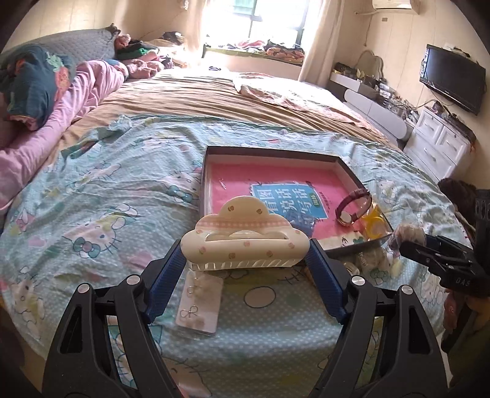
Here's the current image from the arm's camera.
Is there an earring card in view? yep
Tell me how wide the cloud-shaped clip is. Give it in cm. approximately 4 centimetres
